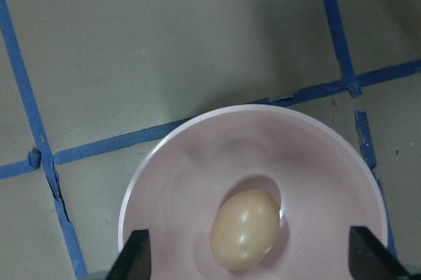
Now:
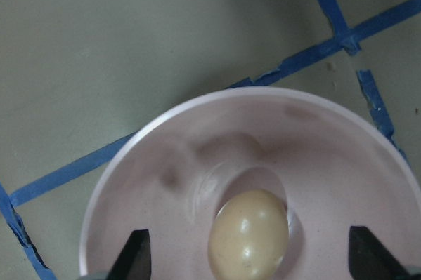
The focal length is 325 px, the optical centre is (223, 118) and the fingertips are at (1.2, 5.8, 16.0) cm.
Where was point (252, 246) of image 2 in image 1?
[249, 234]
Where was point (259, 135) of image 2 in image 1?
[268, 145]
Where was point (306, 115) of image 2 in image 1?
[309, 136]
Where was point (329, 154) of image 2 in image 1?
[321, 171]
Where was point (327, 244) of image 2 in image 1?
[306, 244]
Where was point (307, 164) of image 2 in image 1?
[302, 177]
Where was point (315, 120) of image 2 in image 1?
[317, 142]
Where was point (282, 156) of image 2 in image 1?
[283, 167]
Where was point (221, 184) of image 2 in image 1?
[230, 181]
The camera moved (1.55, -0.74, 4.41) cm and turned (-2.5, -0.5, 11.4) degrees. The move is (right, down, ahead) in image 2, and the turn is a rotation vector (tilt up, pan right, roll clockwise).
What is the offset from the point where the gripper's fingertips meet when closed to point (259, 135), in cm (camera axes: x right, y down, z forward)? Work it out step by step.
Same point in image 1: (268, 145)
Lens distortion: small
With the camera's turn undone = (268, 145) rotated by (2.5, 0.5, -11.4) degrees = (274, 121)
Disparity in x = 274 - 259 = 15 px
Pixels from centre = 274 - 223 = 51 px
Depth = (focal length * move right - pixels from centre * move ahead) / disparity = (325 * 1.55 - 51 * 4.41) / 15 = (503.75 - 224.91) / 15 = 278.84 / 15 = 18.6 cm
Right of the camera = (x - centre x) * depth / focal length = (259 - 223) * 18.6 / 325 = 2.1 cm
Down from the camera = (y - centre y) * depth / focal length = (135 - 118) * 18.6 / 325 = 1.0 cm
Offset = (right, down, depth) - fingertips = (2.1, 1.0, 18.6) - (1.2, 5.8, 16.0) = (0.9, -4.8, 2.6) cm
Between the fingers? no
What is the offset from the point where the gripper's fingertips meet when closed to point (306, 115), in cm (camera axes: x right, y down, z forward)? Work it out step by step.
Same point in image 1: (309, 136)
Lens distortion: small
With the camera's turn undone = (309, 136) rotated by (2.5, 0.5, -11.4) degrees = (312, 104)
Disparity in y = 104 - 115 = -11 px
Pixels from centre = 104 - 118 = -14 px
Depth = (focal length * move down - pixels from centre * move ahead) / disparity = (325 * (-0.74) - (-14) * 4.41) / (-11) = (-240.5 - (-61.74)) / (-11) = -178.76 / (-11) = 16.3 cm
Right of the camera = (x - centre x) * depth / focal length = (306 - 223) * 16.3 / 325 = 4.2 cm
Down from the camera = (y - centre y) * depth / focal length = (115 - 118) * 16.3 / 325 = -0.2 cm
Offset = (right, down, depth) - fingertips = (4.2, -0.2, 16.3) - (1.2, 5.8, 16.0) = (3.0, -6.0, 0.3) cm
Between the fingers? no
